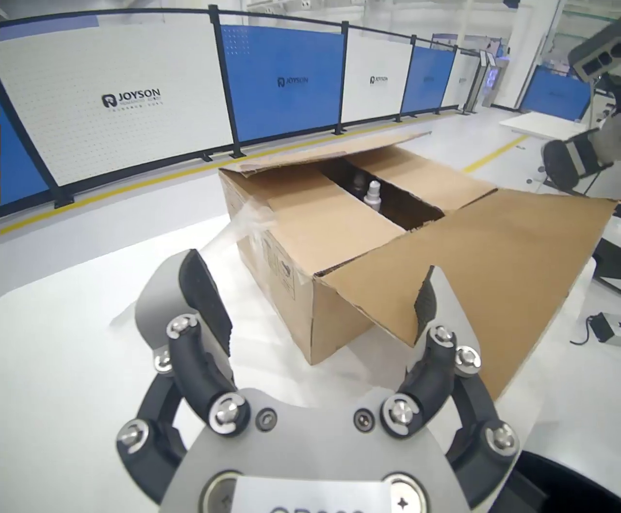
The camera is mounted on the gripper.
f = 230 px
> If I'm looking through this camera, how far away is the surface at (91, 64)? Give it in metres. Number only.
1.47
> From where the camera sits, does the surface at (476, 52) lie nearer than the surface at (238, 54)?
No.
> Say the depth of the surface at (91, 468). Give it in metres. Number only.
0.20
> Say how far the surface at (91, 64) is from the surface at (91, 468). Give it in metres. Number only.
2.44
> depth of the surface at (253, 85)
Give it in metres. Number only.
2.26
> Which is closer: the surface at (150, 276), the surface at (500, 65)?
surface at (150, 276)
